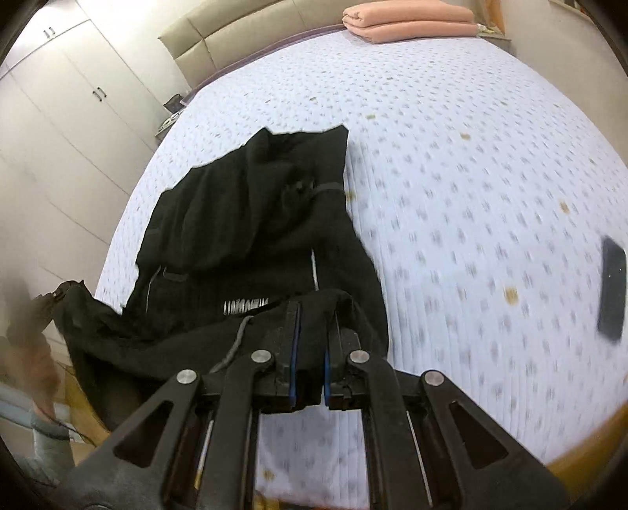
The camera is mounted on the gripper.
Order the surface at (134, 176) and the surface at (403, 202) by distance to the camera: which is closest? Answer: surface at (403, 202)
If I'm looking through this camera, how far away is the surface at (388, 222)? Use cm. Number only. Answer: 29.8
Camera distance of the surface at (455, 196)? Use cm. Number only. Answer: 28.0
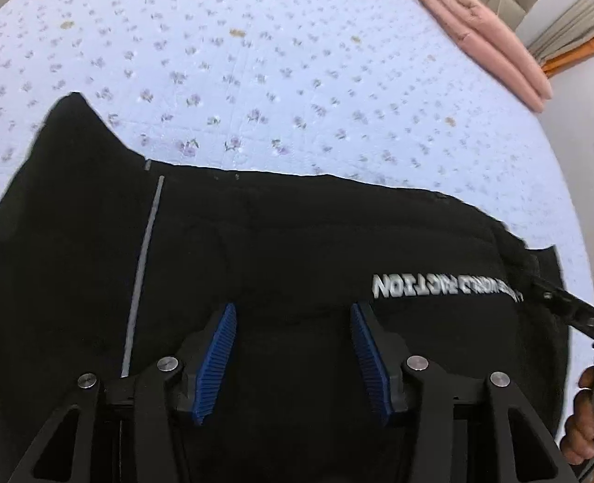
Order the surface at (484, 447) and the surface at (196, 33) by distance to the camera: which is closest? Answer: surface at (484, 447)
If I'm looking through this camera, how far away is the surface at (439, 183)? Use cm. Number only. Answer: 31.2
Camera distance of the surface at (513, 97)? Use cm. Number only. Answer: 74.9
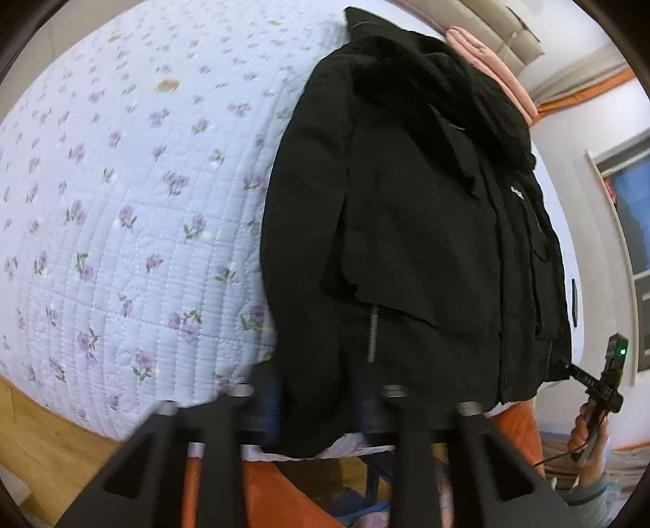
Order the surface at (276, 209) and the surface at (376, 185) by distance to the camera: which is closest? Answer: surface at (276, 209)
If I'm looking through this camera, how far away is the surface at (425, 317)? Use cm. Number only. Answer: 16.2
Camera distance of the surface at (430, 315)? Use cm. Number only. Answer: 16.5
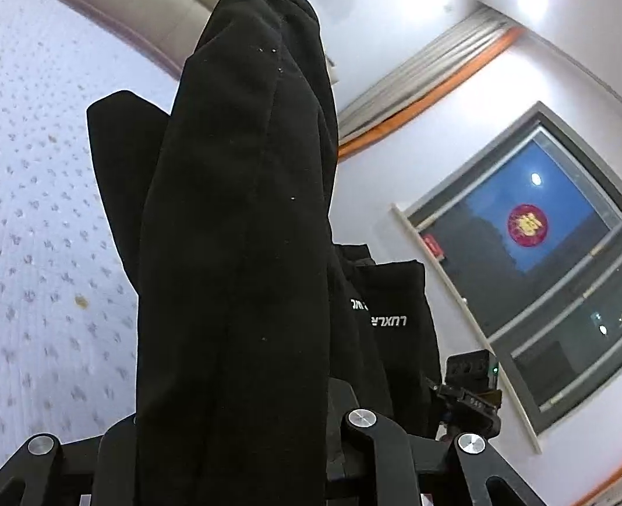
Order the surface at (50, 40) and the surface at (425, 133) by distance to the camera: which is closest? Answer: surface at (50, 40)
If I'm looking through this camera, how far away is the surface at (77, 69)? Use cm. Number only. Answer: 73.0
Camera distance of the surface at (271, 398)? Use cm. Number only. Answer: 6.7
